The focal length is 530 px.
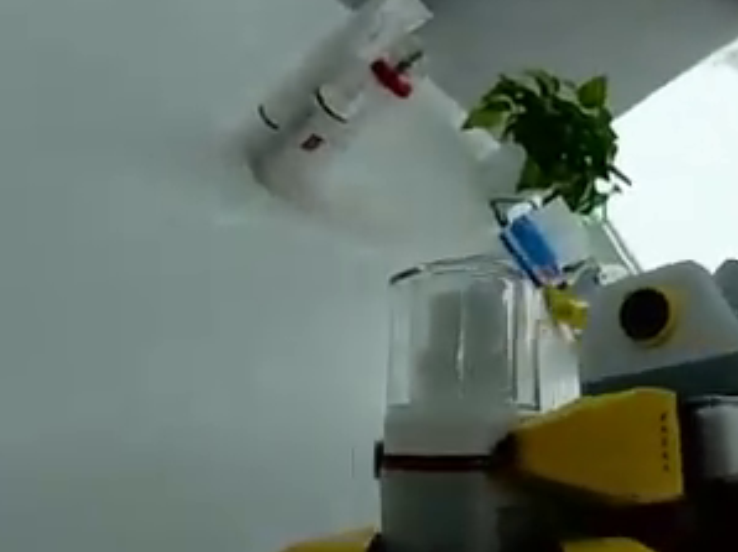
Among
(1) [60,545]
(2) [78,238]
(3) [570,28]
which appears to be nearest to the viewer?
(1) [60,545]

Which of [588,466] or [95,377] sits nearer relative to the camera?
[588,466]

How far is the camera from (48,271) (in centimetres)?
21.5

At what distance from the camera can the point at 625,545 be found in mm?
86

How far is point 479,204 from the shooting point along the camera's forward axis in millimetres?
1049

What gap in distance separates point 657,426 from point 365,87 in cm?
35.8

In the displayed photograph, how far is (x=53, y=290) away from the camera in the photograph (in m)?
0.212

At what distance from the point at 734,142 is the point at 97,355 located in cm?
286.6

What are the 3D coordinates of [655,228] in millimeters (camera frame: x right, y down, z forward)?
(1442, -250, 2374)

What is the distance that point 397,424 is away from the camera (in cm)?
10.4

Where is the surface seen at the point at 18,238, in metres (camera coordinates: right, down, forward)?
(-0.169, -0.018, 0.209)

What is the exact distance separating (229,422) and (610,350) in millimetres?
186

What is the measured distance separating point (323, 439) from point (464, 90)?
117.84 inches

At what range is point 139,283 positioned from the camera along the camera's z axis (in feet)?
0.854

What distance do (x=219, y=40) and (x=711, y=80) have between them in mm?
2742

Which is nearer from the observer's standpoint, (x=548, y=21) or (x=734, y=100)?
(x=734, y=100)

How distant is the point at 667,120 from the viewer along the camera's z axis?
2.366 meters

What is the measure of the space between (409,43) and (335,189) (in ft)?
0.571

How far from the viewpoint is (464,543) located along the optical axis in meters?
0.093

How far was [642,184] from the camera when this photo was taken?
2.428m

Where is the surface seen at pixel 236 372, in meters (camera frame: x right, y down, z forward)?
(-0.074, 0.052, 0.280)

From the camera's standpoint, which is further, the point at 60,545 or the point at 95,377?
the point at 95,377

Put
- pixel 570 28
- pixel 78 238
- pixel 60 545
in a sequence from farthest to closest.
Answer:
1. pixel 570 28
2. pixel 78 238
3. pixel 60 545
